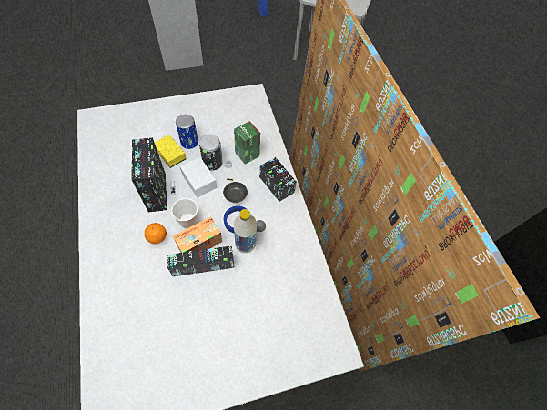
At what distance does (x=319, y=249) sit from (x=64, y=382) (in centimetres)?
129.6

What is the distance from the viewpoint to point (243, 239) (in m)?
1.046

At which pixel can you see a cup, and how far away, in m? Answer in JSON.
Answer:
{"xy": [185, 212], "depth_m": 1.183}

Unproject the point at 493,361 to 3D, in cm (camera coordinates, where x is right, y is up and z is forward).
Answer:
(105.6, -75.1, 169.7)

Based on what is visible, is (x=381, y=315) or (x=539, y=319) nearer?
(x=381, y=315)

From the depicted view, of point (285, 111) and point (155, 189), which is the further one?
point (285, 111)

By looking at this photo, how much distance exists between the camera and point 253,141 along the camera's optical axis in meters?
1.232

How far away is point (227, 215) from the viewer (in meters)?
1.199

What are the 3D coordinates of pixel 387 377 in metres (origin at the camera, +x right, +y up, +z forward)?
(0.525, -0.799, 1.632)

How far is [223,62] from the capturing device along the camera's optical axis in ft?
8.595

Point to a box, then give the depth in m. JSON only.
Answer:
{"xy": [278, 179], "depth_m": 1.200}

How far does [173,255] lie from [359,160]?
0.678 metres

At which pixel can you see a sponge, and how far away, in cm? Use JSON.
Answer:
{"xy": [169, 151], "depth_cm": 127.2}

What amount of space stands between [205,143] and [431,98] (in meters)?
2.022

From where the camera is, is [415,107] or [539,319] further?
[415,107]

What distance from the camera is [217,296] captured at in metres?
1.066

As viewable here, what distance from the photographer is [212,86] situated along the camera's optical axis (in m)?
2.488

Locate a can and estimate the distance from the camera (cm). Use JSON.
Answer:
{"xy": [187, 131], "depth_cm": 124.4}

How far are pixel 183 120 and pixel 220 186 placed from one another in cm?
26.5

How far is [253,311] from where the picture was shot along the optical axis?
1.052 m

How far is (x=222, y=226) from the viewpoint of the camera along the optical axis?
46.54 inches
